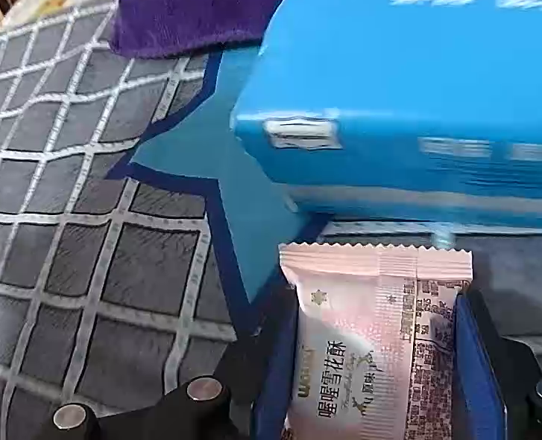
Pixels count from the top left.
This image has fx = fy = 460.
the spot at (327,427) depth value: 10.5 cm.
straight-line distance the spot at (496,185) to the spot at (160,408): 9.2 cm.
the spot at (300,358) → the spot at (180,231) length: 8.3 cm.
